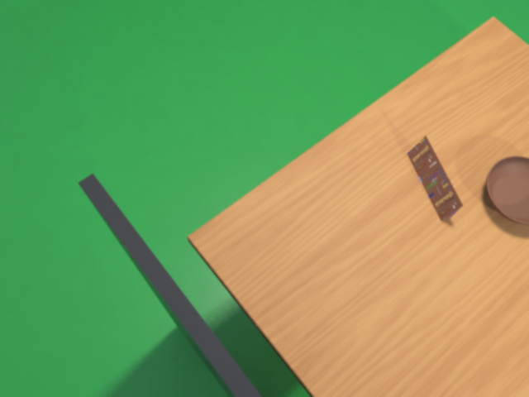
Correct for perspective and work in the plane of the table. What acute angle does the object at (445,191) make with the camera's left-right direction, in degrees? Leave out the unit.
71
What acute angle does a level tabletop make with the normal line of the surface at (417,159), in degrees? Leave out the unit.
18
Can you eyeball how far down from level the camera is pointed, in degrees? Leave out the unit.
67
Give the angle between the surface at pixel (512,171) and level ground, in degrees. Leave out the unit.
36
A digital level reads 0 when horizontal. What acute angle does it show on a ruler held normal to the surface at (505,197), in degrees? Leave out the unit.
90
